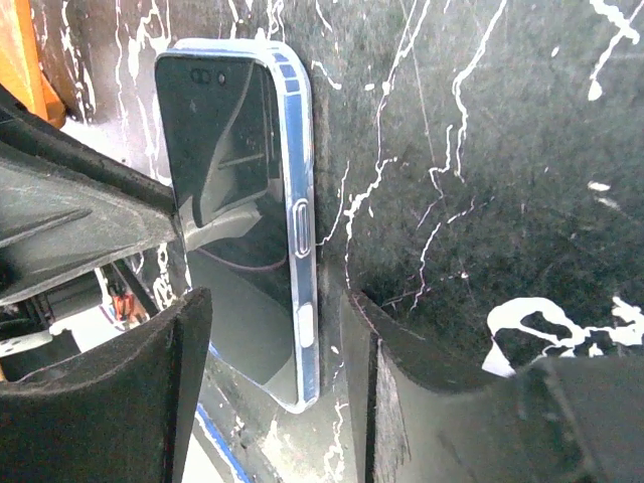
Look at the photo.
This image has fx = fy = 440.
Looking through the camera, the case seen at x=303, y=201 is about 5.6 inches away.
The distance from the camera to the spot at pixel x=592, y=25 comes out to 3.1 inches.
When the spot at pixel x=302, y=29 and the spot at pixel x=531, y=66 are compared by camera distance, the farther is the spot at pixel x=302, y=29.
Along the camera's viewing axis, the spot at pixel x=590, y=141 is 3.3 inches out.
